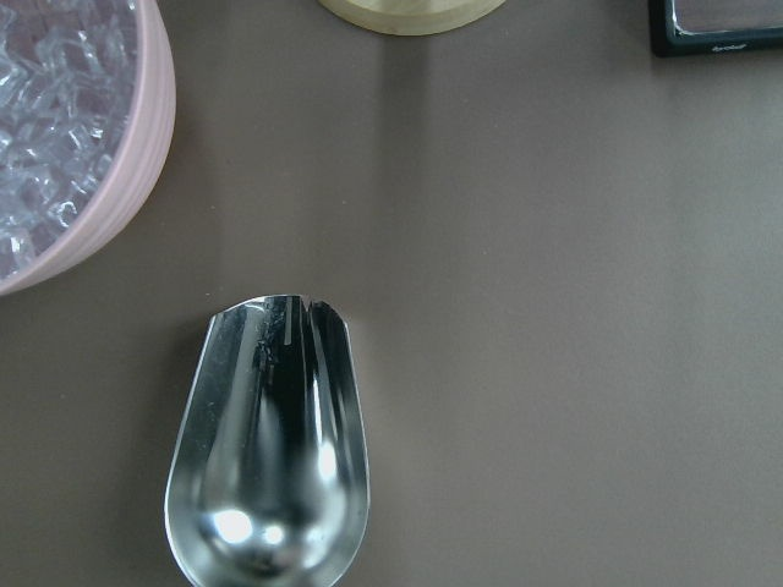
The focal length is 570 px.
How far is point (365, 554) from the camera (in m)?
0.304
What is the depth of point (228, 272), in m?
0.308
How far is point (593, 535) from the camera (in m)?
0.295
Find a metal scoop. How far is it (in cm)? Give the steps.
Location: (267, 492)
Opposite edges: (178, 441), (363, 441)
Apparent size = 363 - 178 = 185 px
Real size ≈ 9.0 cm
Depth = focal length · real size / apparent size = 570 · 9.0 / 185 = 27.7 cm
